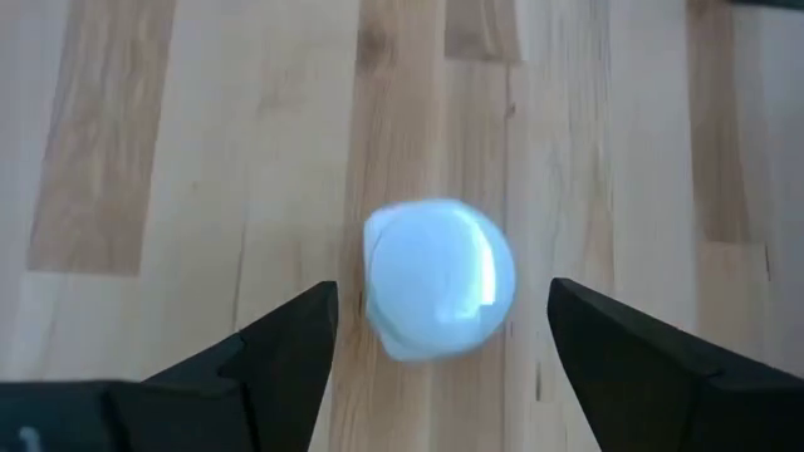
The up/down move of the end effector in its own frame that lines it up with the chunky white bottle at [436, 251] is 1.1 cm up.
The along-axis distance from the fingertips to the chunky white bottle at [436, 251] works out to 0.6 cm.
